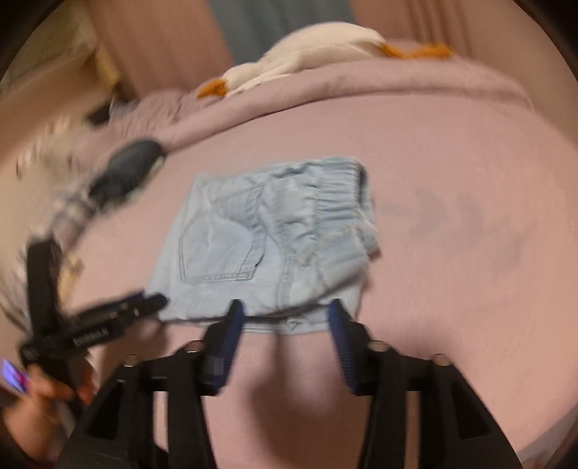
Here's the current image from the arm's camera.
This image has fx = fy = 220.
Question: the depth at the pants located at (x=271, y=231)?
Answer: 18.8 cm, roughly.

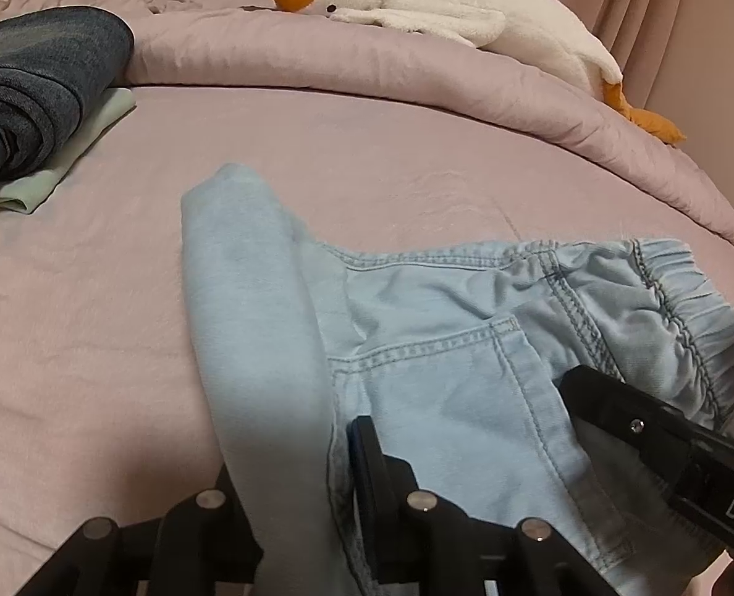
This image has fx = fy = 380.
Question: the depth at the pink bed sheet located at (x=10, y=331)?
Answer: 11.6 cm, roughly.

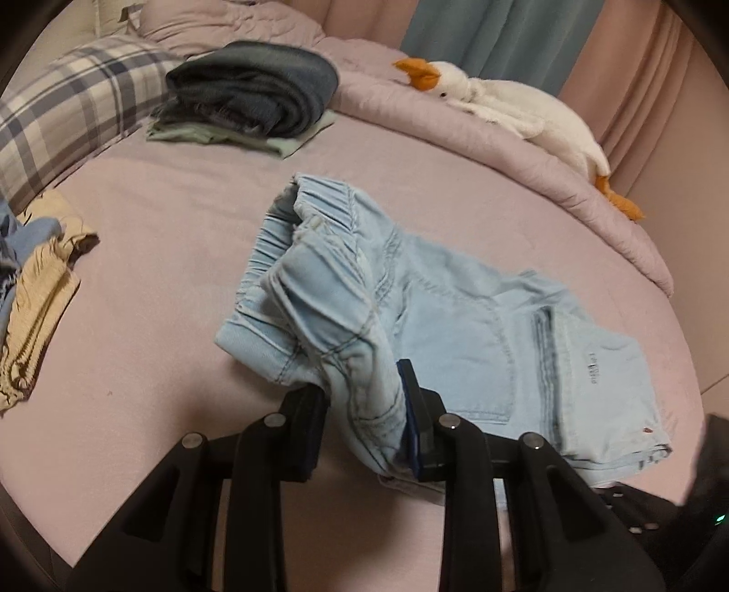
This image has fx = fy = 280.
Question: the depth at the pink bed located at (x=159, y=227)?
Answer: 17.7 cm, roughly.

